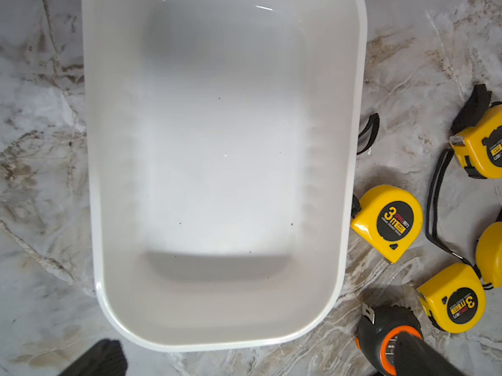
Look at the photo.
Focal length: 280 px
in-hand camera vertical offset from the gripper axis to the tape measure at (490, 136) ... up 1.6 centimeters
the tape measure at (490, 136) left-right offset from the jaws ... right 20.6 centimeters
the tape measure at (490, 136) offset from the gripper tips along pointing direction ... 18.4 centimeters
